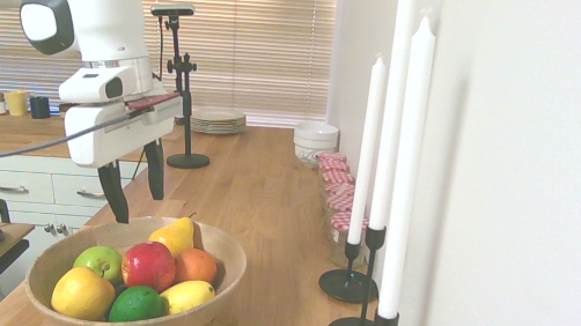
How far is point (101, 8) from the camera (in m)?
0.543
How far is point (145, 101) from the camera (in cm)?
61.8
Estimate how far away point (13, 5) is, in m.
0.724
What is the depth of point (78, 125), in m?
0.544
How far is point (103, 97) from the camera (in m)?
0.539
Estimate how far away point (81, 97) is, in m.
0.538
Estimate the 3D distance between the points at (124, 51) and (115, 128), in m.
0.098
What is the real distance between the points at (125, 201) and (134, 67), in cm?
18.1
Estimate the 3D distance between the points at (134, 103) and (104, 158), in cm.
8.7
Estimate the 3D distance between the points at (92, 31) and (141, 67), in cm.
7.1
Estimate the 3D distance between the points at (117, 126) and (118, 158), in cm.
4.4
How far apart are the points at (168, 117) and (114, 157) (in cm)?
13.9
